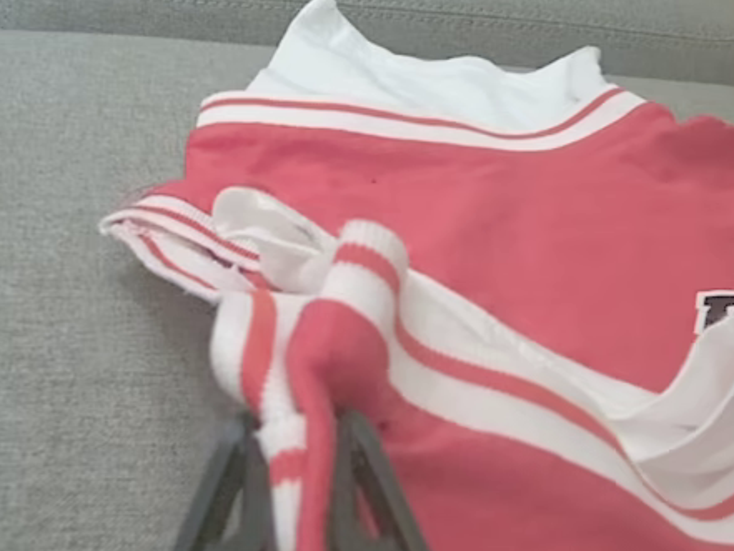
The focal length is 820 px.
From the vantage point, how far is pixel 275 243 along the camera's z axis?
192mm

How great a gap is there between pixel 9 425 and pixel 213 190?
0.307 feet

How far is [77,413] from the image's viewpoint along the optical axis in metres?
0.171

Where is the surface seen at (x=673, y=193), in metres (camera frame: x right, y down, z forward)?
(0.100, -0.026, 0.280)

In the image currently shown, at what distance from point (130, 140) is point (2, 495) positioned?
0.139m

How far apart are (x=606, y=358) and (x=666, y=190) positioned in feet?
0.301

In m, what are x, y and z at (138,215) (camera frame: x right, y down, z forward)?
(-0.058, -0.015, 0.207)

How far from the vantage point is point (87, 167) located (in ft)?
0.801

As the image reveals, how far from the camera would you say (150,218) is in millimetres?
205

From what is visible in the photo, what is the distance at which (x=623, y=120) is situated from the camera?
0.972 feet

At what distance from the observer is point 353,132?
0.262 m

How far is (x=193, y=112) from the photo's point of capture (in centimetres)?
28.5

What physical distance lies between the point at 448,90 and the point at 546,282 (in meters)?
0.109

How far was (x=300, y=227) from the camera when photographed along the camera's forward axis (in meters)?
0.200

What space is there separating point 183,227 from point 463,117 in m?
0.126

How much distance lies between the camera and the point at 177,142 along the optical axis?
0.265 meters

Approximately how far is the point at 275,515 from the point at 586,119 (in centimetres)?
24.4

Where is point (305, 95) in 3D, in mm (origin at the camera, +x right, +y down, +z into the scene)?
(-21, -59, 276)
